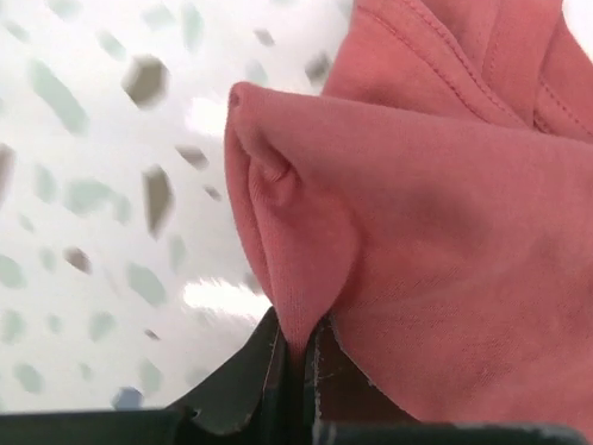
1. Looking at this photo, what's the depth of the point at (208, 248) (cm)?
18.6 cm
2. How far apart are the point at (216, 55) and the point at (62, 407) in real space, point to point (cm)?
16.8 cm
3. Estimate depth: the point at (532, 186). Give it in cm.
13.8 cm
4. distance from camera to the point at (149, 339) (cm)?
19.7 cm
